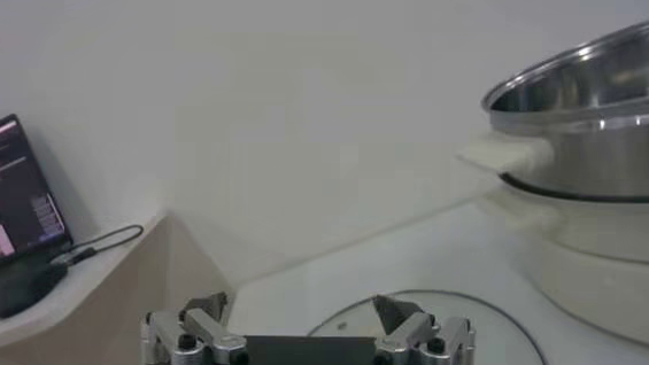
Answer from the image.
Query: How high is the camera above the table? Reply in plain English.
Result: It's 12.5 inches up.
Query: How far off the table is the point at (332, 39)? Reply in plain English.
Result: It's 13.6 inches up.
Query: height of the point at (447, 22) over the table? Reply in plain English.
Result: It's 11.8 inches up.
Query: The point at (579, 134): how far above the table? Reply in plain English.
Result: It's 8.0 inches up.
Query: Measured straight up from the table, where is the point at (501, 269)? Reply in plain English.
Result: It's 0.0 inches up.
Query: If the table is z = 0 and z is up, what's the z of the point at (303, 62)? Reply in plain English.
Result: It's 13.0 inches up.
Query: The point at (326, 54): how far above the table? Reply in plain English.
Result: It's 12.9 inches up.
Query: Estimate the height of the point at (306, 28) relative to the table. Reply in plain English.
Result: It's 14.8 inches up.
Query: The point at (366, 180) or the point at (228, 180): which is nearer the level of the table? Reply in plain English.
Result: It's the point at (366, 180).
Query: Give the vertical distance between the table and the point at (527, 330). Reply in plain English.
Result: It's 0.0 inches up.
